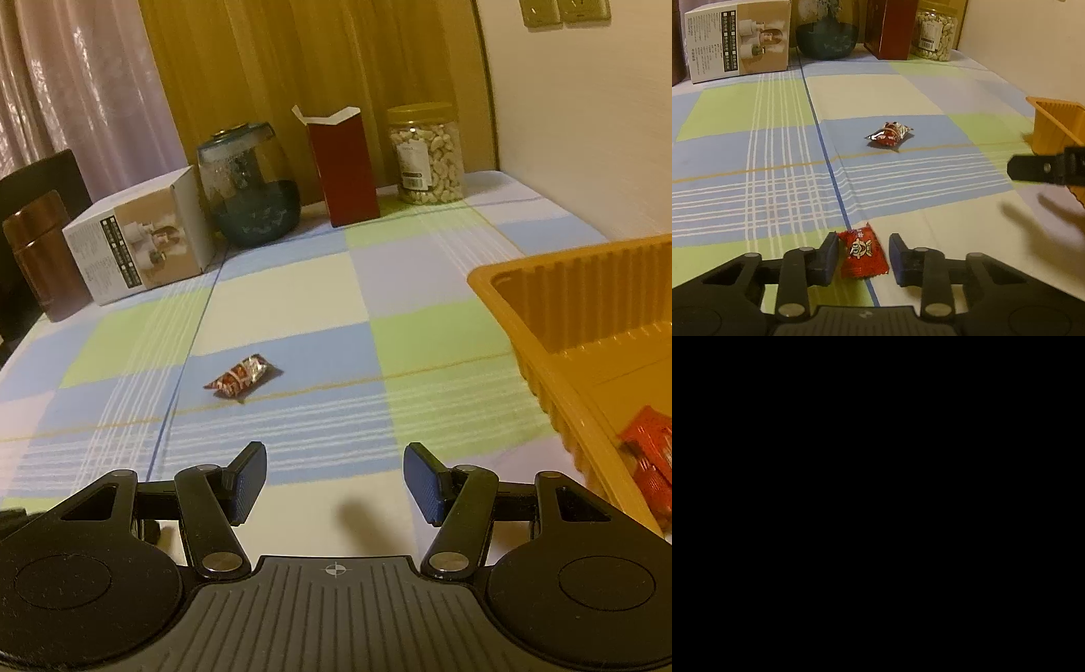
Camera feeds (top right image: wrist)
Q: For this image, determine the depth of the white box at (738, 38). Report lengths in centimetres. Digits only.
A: 32.3
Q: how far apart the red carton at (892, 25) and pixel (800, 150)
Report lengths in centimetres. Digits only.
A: 34.1
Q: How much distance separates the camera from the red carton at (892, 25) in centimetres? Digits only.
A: 43.4
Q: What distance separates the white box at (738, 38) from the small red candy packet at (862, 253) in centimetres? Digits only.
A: 38.3
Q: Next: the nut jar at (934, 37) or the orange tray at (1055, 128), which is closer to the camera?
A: orange tray
